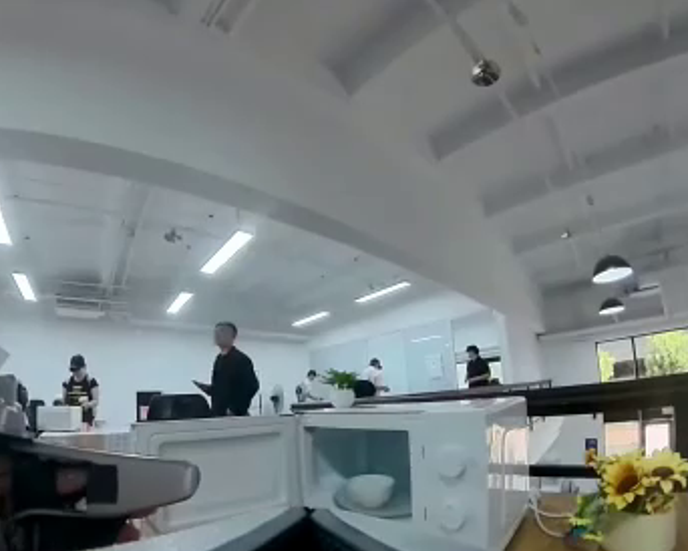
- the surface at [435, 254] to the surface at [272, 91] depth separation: 0.9 m
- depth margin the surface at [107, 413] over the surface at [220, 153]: 2.2 m
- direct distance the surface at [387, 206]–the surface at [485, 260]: 2.1 m
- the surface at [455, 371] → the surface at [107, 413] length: 5.9 m
